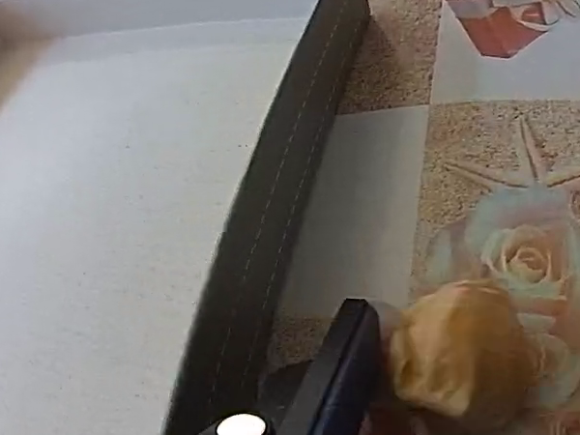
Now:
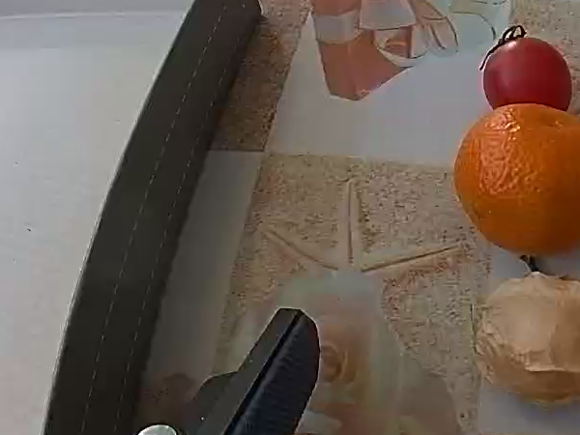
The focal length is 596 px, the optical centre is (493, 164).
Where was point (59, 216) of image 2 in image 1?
[214, 182]
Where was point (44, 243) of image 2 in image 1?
[199, 208]
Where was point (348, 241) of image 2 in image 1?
[530, 163]
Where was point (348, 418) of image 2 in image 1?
[561, 312]
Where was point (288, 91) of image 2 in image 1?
[440, 58]
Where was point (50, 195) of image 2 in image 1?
[201, 167]
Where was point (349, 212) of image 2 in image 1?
[524, 141]
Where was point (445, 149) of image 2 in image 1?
out of view
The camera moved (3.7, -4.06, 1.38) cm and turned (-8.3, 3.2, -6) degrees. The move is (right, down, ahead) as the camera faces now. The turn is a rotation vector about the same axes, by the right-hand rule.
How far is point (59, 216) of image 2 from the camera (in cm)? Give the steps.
In image 1: (214, 182)
Lens distortion: too large to triangulate
Depth by eye ≈ 13.7 cm
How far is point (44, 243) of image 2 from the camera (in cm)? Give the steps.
In image 1: (199, 208)
Lens distortion: too large to triangulate
Depth by eye ≈ 13.2 cm
